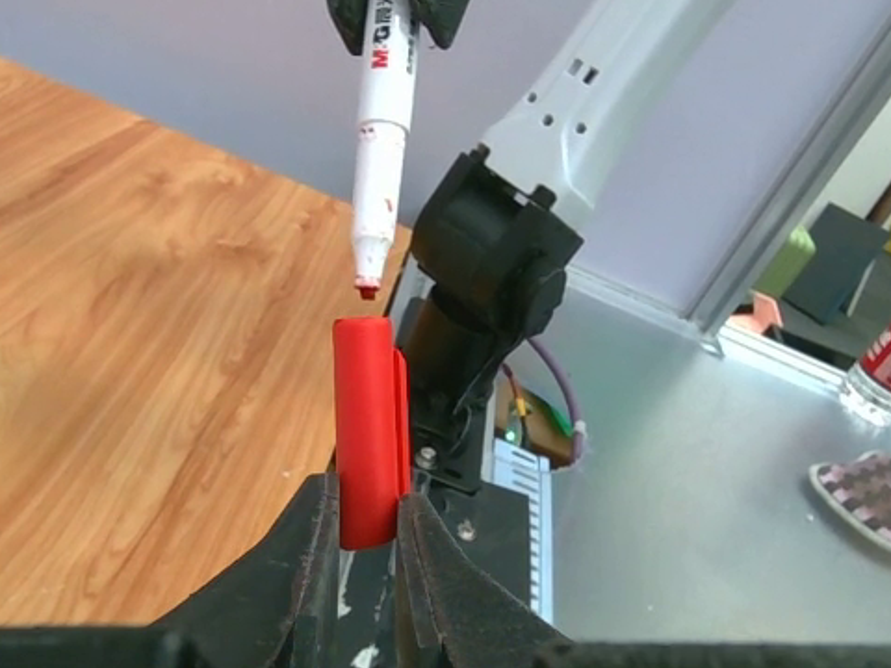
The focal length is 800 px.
The actual length of the red marker cap seen at <372, 368> is close to four centimetres.
Measured point to point, the red marker cap seen at <372, 368> and the white marker seen at <394, 30> are six centimetres apart.
The z-distance from the camera to the white marker is fourteen centimetres.
